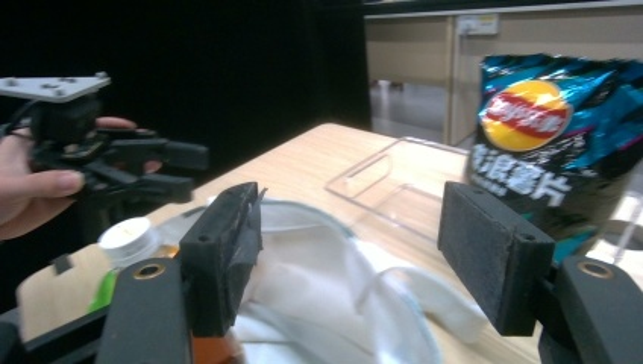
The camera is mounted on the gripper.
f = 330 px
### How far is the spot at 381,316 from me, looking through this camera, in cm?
Roughly 20.0 centimeters.

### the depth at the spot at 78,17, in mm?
Roughly 982 millimeters.

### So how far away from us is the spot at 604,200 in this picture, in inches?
Roughly 8.8 inches.

